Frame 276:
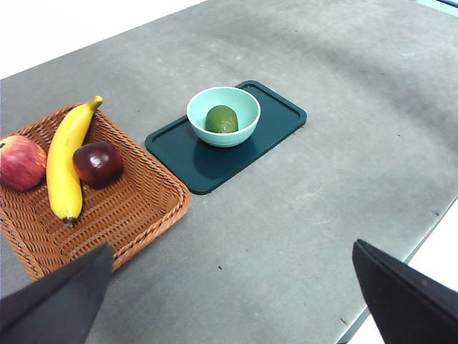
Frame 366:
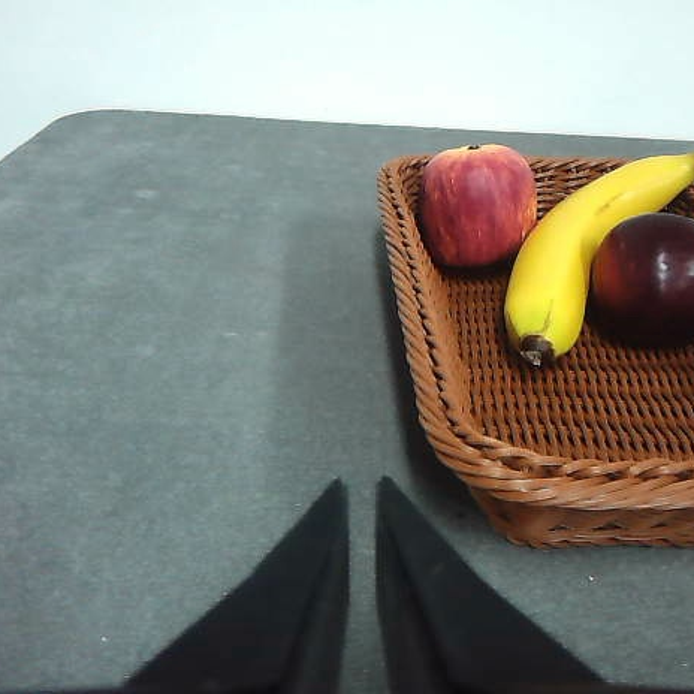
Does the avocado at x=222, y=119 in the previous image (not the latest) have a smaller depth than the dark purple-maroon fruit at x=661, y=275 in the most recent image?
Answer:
no
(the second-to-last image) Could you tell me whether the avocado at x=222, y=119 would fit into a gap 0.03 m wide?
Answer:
no
